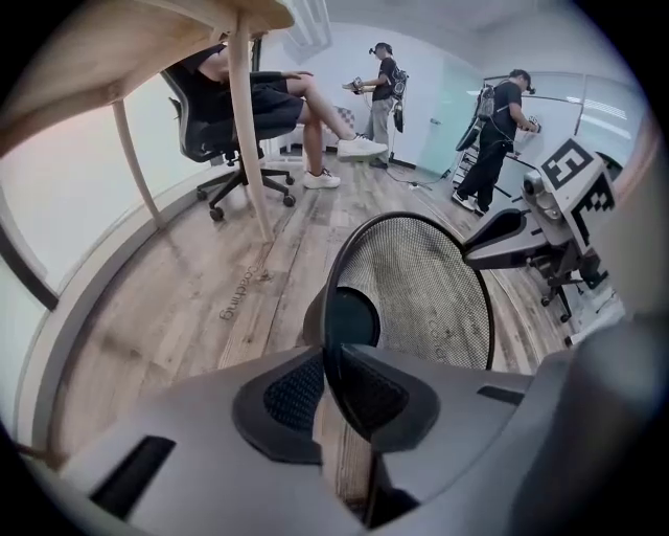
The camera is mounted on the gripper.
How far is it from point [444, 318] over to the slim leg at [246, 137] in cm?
80.1 cm.
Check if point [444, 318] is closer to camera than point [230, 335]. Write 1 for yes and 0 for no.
0
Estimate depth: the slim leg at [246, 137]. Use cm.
31.6 cm.
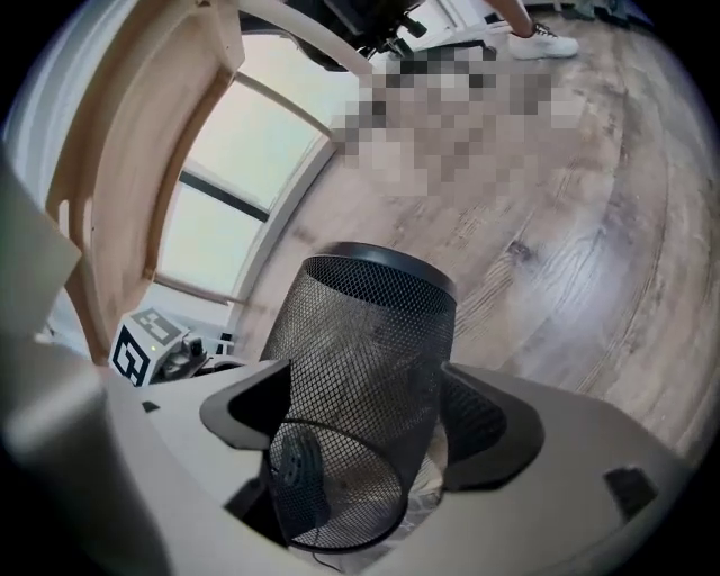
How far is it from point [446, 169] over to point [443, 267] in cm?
23.0 cm.
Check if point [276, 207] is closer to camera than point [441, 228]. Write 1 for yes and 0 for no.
0
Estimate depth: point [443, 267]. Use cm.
25.7 cm.
